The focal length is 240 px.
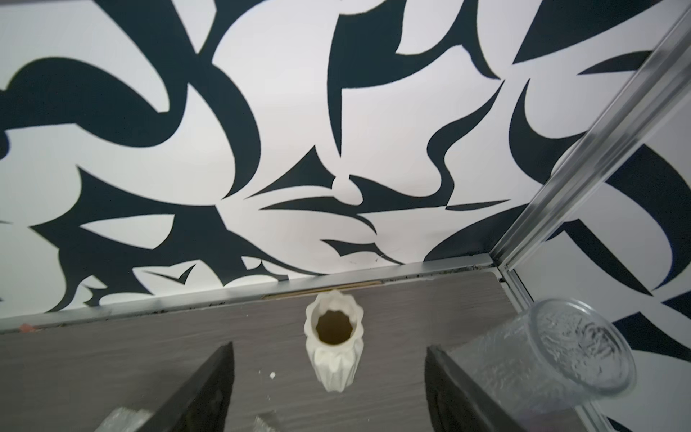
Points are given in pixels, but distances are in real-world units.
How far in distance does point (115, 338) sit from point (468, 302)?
1.906 feet

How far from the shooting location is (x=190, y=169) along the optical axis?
28.1cm

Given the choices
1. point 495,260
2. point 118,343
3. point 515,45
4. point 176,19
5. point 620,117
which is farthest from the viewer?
point 495,260

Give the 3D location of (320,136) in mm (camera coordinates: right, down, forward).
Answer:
(-15, -84, 271)

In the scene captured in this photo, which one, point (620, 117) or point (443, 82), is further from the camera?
point (620, 117)

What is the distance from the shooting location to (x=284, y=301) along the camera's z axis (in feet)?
1.375

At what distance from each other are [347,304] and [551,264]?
1.233ft

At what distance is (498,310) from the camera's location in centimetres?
39.3

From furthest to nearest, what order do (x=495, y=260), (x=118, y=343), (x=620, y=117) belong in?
(x=495, y=260) → (x=118, y=343) → (x=620, y=117)

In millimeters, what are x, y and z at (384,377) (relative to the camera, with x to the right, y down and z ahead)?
(71, 209, 339)

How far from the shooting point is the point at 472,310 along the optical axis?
1.294 ft

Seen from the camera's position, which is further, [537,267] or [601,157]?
[537,267]

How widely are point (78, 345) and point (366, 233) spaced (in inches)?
19.26

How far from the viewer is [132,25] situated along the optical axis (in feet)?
0.626

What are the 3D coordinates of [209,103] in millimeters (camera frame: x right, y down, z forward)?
(-121, -104, 235)

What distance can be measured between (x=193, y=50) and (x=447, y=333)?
452mm

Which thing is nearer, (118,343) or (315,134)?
(315,134)

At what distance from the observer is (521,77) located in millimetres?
254

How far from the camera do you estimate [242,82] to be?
227mm

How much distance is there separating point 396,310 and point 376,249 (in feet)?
0.322

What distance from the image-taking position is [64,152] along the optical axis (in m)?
0.249

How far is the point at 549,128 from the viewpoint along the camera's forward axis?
30.2 cm

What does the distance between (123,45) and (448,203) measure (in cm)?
40.0
